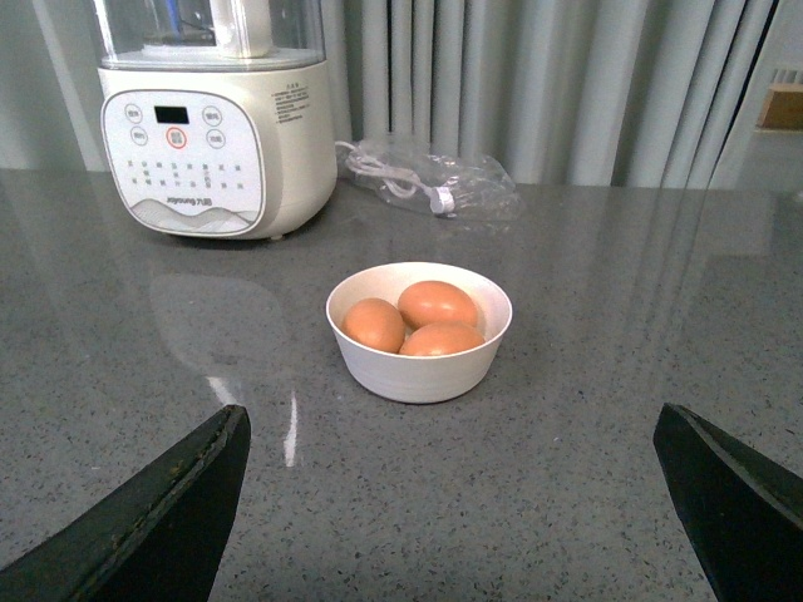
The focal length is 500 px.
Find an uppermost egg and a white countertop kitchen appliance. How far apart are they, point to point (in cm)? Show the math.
Uppermost egg: at (428, 301), depth ≈ 34.2 cm
White countertop kitchen appliance: at (216, 119), depth ≈ 42.5 cm
Gap in the image plane ≈ 23.6 cm
Depth gap = 42.5 - 34.2 = 8.3 cm
Distance = sqrt(gap in the image plane^2 + depth gap^2) = sqrt(23.6^2 + 8.3^2) = 25.0 cm
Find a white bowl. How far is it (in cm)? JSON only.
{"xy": [405, 379], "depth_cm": 28.7}
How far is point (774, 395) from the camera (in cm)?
32.1
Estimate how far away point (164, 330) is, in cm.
37.6
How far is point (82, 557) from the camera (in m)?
0.060
